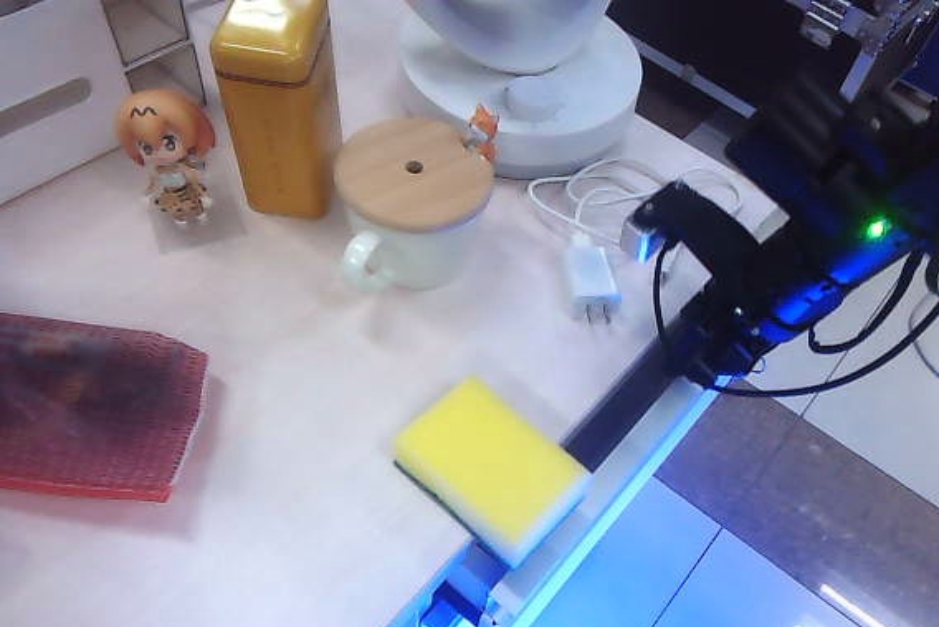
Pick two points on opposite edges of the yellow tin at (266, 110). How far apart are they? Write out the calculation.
Physical span: about 7.9 cm
Edge pixels: (225, 113), (337, 105)
Apparent span = sqrt((337 - 225)^2 + (113 - 105)^2) = 112 px
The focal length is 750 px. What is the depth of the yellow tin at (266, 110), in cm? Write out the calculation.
Distance = focal length * physical span / apparent span = 750 * 7.9 / 112 = 52.9 cm
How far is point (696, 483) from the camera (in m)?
1.372
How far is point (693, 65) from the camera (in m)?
1.850
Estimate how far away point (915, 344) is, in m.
1.605
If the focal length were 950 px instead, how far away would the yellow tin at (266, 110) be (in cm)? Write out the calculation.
Distance = focal length * physical span / apparent span = 950 * 7.9 / 112 = 67.0 cm
